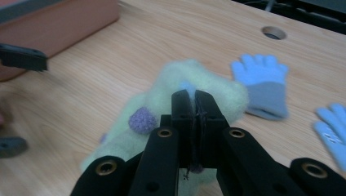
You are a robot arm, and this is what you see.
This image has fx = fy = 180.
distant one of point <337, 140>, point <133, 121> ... Point <337, 140>.
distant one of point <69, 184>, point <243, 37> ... Point <243, 37>.
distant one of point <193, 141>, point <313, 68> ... Point <313, 68>.
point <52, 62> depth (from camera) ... 27.8 cm.
